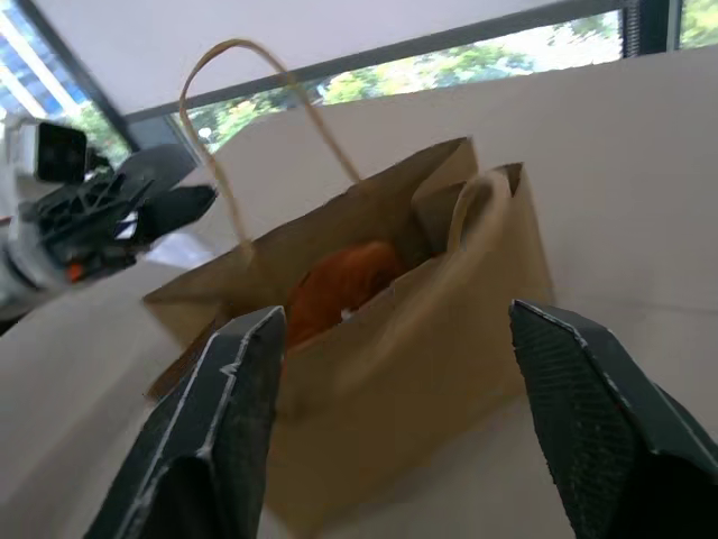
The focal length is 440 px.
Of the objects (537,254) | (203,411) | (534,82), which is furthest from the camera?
(534,82)

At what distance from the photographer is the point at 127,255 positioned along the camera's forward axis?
0.301m

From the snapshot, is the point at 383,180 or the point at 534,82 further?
the point at 534,82

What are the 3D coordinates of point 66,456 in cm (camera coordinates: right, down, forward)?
(-24.8, 16.3, 37.9)

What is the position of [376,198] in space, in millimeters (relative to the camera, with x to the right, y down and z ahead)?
(15, -46, 288)

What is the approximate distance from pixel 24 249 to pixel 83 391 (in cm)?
20.8

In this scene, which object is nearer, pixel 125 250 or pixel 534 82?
pixel 125 250

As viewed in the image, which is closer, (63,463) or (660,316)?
(660,316)

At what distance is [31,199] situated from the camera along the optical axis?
296mm

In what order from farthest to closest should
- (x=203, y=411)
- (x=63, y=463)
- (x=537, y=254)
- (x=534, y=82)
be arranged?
(x=534, y=82), (x=63, y=463), (x=537, y=254), (x=203, y=411)

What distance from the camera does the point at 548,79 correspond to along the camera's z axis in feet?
1.741

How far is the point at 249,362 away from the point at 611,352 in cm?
5.9

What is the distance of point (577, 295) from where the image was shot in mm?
290

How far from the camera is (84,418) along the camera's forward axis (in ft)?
1.337

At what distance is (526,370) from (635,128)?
404 millimetres

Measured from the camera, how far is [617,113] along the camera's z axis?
0.425 meters

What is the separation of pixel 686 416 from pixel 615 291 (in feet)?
0.823

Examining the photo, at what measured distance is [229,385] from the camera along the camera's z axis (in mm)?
66

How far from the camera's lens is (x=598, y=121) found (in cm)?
42.9

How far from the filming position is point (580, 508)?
70mm

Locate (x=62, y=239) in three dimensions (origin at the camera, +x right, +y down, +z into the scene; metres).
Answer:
(-0.193, -0.019, 0.290)

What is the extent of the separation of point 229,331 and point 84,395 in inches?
17.37
